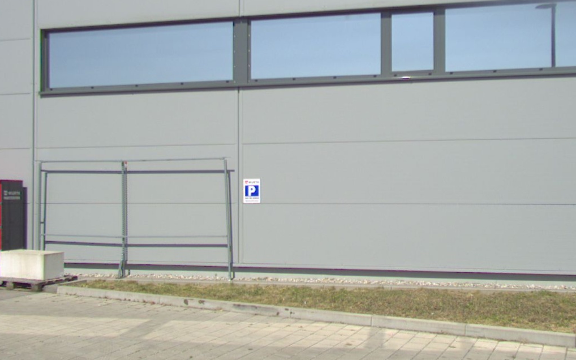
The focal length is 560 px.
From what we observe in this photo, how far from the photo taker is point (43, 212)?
1049 centimetres

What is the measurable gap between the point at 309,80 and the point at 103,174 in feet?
13.3

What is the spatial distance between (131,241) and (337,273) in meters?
3.70

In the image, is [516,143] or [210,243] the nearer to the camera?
[516,143]

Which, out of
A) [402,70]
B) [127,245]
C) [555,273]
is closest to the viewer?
[555,273]

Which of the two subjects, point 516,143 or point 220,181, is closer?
point 516,143

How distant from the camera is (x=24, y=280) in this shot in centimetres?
884

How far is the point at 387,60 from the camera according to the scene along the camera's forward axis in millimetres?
9322

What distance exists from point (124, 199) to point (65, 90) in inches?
91.6

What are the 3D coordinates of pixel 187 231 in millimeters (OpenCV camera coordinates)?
(-1747, 881, 9878)

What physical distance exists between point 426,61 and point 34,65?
23.3 ft

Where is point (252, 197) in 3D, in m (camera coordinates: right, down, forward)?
(-0.61, 0.29, 9.62)

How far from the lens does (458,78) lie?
29.4ft

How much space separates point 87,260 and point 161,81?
341cm

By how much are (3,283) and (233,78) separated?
500 cm

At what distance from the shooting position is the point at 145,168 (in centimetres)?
1008

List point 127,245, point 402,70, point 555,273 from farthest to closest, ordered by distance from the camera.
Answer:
point 127,245 > point 402,70 > point 555,273

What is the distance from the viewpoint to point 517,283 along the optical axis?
28.6 feet

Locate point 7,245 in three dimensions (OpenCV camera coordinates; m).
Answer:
(-5.00, 1.14, 10.18)

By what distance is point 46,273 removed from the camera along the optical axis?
8864 millimetres

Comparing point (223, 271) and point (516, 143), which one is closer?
point (516, 143)

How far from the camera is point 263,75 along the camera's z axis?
9.95 meters

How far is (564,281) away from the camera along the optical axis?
8.63 metres
